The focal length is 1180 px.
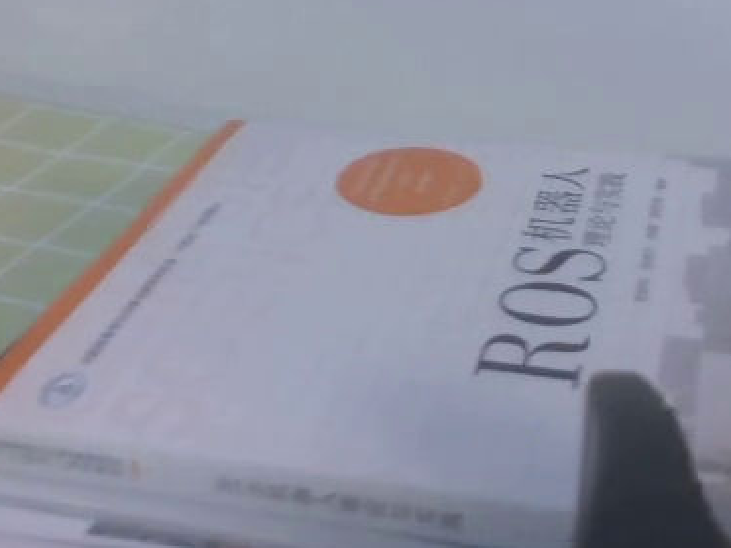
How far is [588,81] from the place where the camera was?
0.519 meters

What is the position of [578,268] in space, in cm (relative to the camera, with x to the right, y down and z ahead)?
(6.5, -0.2, 36.1)

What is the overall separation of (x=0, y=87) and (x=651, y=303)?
454 mm

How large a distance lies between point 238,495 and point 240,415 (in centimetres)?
2.2

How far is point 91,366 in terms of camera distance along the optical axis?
335mm

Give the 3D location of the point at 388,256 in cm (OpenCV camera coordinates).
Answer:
(0.7, -0.6, 37.5)

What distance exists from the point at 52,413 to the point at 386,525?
3.78 inches

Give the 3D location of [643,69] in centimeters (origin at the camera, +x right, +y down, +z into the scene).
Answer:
(11.9, -8.8, 50.5)

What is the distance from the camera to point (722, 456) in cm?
28.4

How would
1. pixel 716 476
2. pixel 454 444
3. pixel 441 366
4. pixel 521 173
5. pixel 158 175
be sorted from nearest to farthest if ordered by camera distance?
pixel 716 476 < pixel 454 444 < pixel 441 366 < pixel 521 173 < pixel 158 175

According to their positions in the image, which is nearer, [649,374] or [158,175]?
[649,374]

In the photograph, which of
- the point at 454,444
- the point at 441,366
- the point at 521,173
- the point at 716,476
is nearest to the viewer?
the point at 716,476

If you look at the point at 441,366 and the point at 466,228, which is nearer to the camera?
the point at 441,366

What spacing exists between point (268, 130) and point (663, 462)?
0.378 m

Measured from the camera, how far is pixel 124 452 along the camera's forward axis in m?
0.306

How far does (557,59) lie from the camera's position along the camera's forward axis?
52.0 centimetres

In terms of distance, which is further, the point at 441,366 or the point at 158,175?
the point at 158,175

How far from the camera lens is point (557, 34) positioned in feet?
1.688

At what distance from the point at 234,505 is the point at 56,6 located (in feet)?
1.321

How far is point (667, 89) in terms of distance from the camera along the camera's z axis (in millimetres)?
505

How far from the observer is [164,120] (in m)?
0.633

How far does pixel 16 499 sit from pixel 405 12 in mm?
300

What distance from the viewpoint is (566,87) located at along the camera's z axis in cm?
52.4
